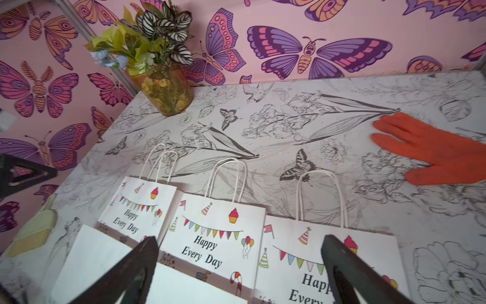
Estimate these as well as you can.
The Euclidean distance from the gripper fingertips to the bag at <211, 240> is 27.6 cm.
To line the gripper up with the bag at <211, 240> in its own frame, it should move 5.6 cm left and 21.4 cm down.
